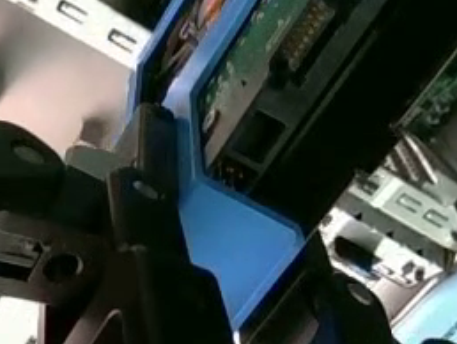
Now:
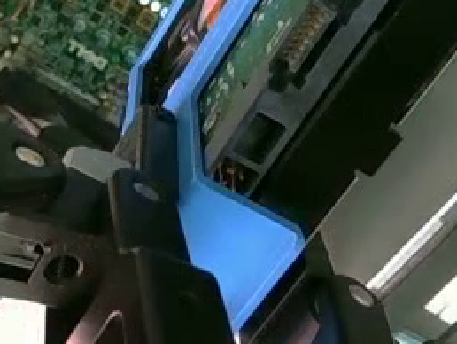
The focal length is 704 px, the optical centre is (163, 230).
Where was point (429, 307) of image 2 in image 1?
out of view
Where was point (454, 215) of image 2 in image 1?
out of view
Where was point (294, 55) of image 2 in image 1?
moved
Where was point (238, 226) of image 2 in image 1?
moved
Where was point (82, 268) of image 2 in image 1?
moved
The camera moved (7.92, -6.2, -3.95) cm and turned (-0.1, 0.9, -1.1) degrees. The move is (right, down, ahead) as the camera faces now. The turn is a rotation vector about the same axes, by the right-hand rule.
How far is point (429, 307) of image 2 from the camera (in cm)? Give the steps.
In image 1: out of view, so can't triangulate
Depth by eye ≈ 54.7 cm
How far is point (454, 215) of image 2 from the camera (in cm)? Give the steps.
In image 1: out of view, so can't triangulate
Depth by eye ≈ 30.9 cm
